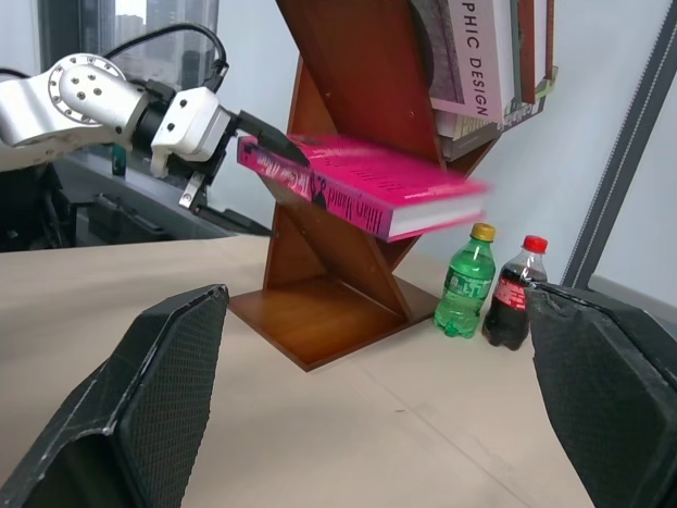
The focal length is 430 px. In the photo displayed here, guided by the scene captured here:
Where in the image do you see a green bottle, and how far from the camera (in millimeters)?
(463,284), 561 millimeters

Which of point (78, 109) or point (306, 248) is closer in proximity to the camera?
point (78, 109)

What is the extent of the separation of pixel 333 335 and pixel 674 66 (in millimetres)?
704

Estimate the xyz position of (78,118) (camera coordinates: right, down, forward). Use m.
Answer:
(-0.215, -0.113, 0.347)

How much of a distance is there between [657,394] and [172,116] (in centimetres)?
34.2

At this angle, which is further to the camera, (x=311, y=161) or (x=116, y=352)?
(x=311, y=161)

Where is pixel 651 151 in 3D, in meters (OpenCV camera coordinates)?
(0.530, -0.173, 0.718)

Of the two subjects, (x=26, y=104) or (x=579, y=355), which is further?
(x=26, y=104)

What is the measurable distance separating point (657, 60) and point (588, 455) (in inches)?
34.21

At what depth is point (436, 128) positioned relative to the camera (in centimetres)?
47.8

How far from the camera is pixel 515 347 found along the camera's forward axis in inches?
22.47

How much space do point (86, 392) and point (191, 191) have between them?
328 mm

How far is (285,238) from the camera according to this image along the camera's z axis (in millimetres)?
610

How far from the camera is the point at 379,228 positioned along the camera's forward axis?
0.360 meters

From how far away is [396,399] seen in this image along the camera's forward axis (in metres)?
0.444

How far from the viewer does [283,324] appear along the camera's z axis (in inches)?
20.77

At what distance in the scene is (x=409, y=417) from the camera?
1.388ft

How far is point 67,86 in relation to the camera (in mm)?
337
